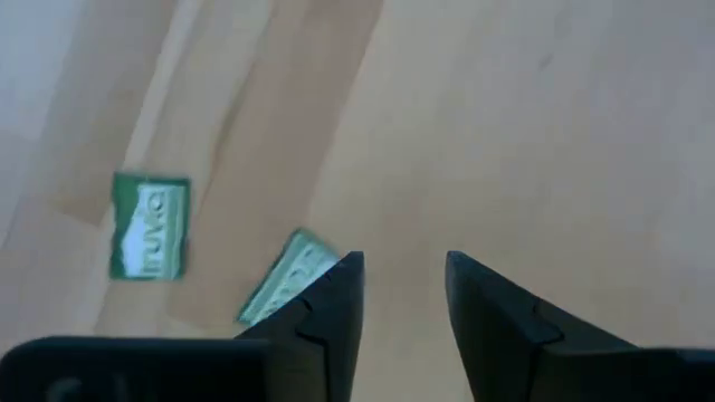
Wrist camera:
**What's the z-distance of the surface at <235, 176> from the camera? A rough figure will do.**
16 centimeters

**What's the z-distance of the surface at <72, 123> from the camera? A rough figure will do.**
17 centimeters

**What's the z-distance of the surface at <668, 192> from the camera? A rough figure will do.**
14 centimeters

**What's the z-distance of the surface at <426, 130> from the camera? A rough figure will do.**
15 centimeters

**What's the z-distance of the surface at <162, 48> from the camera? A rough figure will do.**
16 centimeters

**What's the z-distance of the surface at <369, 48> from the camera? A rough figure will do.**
15 centimeters

